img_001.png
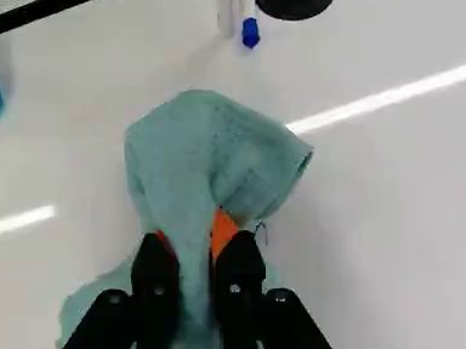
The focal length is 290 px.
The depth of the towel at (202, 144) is 142 mm.
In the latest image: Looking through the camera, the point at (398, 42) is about 316 mm away.
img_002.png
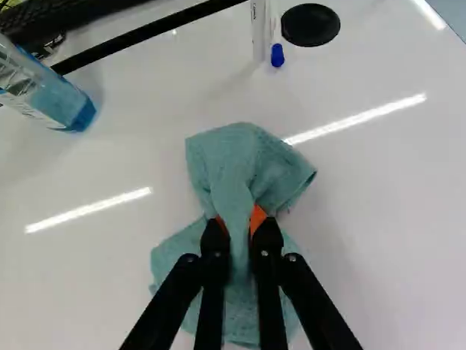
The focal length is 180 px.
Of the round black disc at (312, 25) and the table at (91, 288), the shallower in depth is the table.
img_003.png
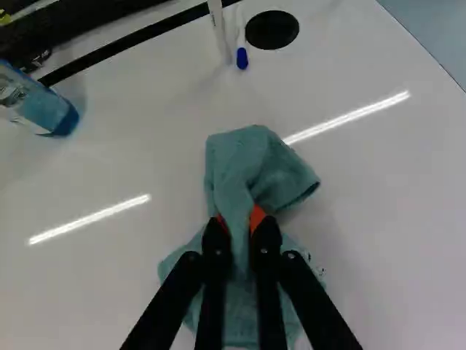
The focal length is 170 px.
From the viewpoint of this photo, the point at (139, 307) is 202 mm away.
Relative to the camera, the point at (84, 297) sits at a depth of 212 mm.
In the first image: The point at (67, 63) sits 309 mm from the camera.
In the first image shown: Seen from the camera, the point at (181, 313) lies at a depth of 117 mm.
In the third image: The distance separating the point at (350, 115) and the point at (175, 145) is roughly 247 mm.
